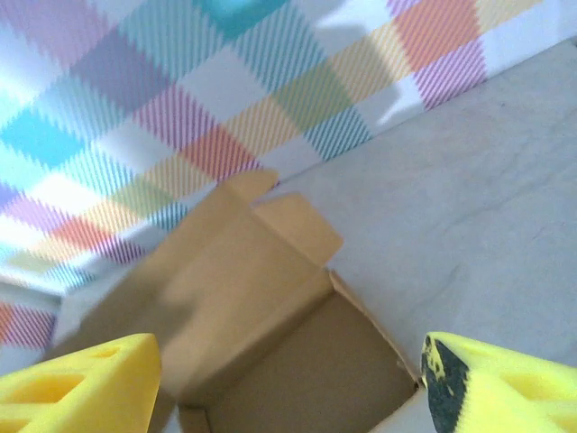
> Lateral offset direction of the box at (270, 352) relative to the TCP: left or right?
Left.
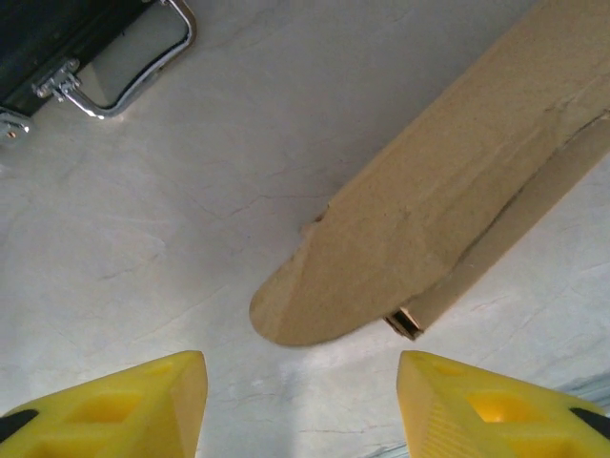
> Lateral offset direction of the black case at (47, 30) relative to the TCP: left or right?
Left.
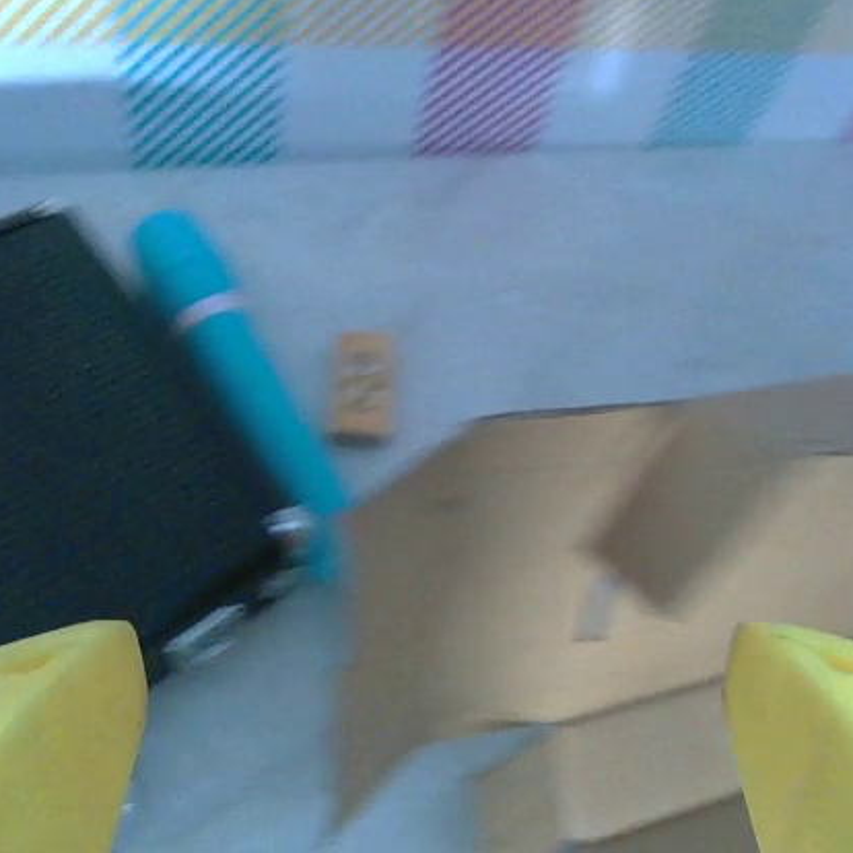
> Lateral offset direction of the small tan block relative to the TCP: left or right?
Left.
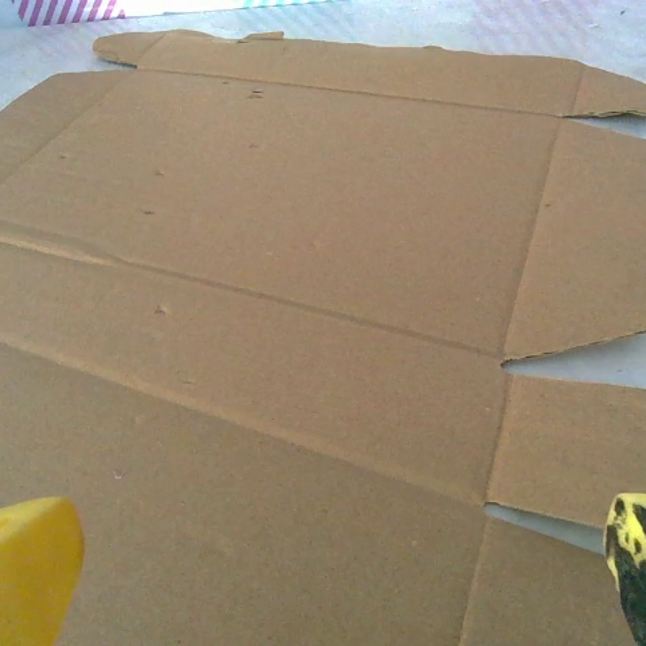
> Lateral offset direction of the cardboard at (260, 269) relative to the TCP: left or right?
Left.
